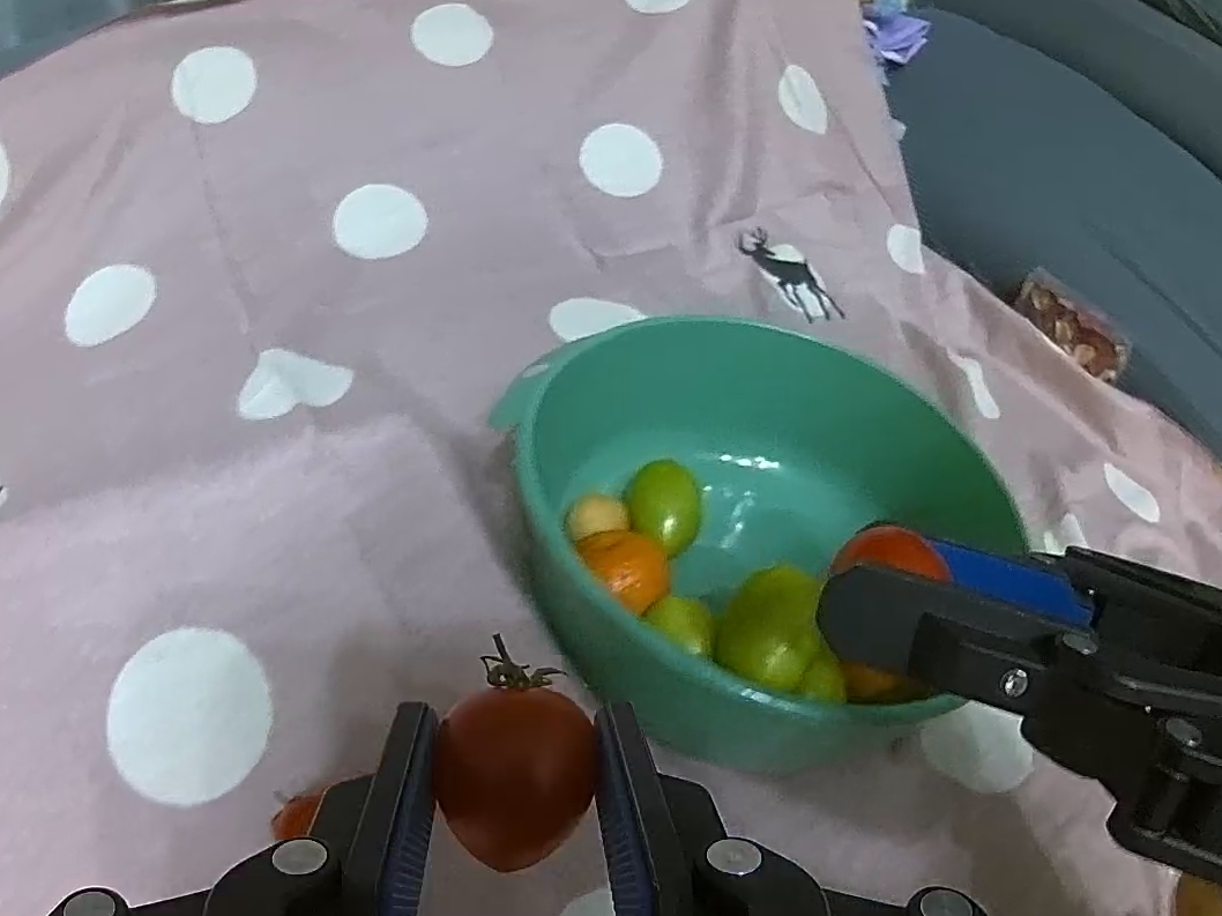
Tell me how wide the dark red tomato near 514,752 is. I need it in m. About 0.027 metres.
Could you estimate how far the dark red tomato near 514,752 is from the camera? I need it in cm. 10.6 centimetres or so.
